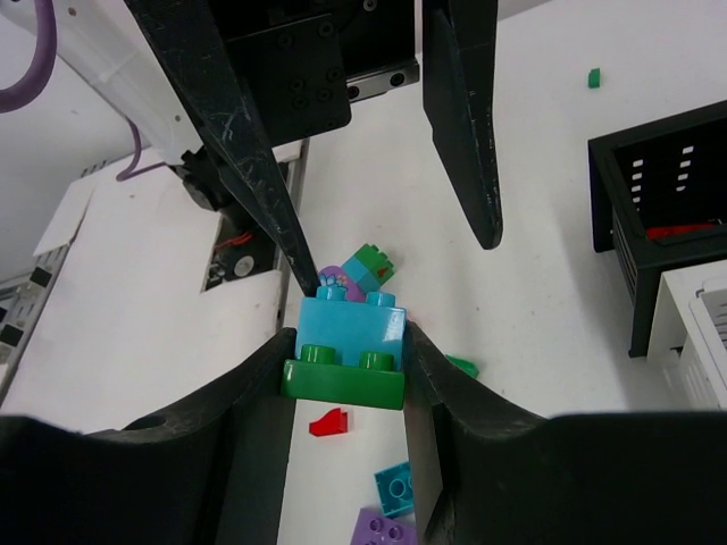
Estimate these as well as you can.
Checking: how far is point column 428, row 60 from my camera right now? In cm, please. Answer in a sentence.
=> The z-distance from the camera to point column 428, row 60 is 15 centimeters.
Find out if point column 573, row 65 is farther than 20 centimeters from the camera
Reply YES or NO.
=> YES
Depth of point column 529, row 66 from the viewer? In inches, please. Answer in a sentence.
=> From where the picture was taken, point column 529, row 66 is about 22 inches away.
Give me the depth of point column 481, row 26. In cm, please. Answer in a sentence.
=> Point column 481, row 26 lies at roughly 13 centimeters from the camera.
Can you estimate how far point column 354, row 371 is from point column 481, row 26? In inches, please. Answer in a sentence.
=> A string stretched from point column 481, row 26 to point column 354, row 371 would measure 4 inches.
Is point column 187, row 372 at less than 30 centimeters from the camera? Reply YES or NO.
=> NO
